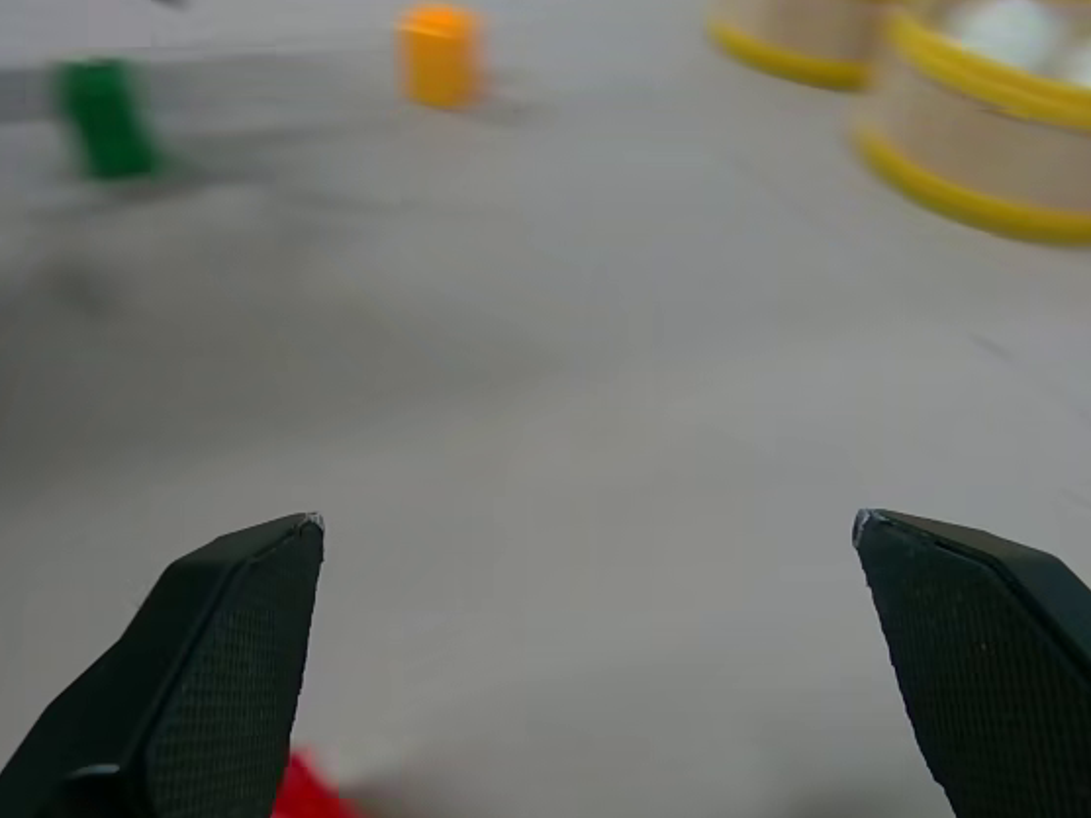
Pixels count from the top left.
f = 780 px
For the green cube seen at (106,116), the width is 2.9 centimeters.
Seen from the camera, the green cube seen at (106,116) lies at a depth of 31.7 centimeters.
